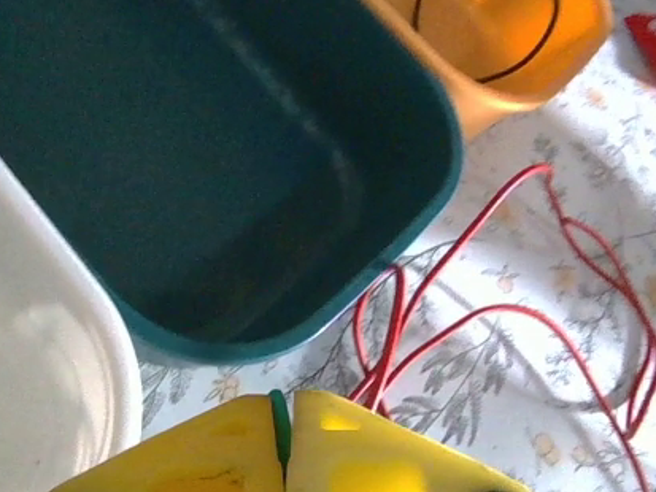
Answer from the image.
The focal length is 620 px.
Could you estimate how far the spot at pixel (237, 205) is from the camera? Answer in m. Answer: approximately 0.260 m
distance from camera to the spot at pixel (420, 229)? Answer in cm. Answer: approximately 21.4 cm
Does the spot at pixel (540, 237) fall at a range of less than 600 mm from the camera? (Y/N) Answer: Y
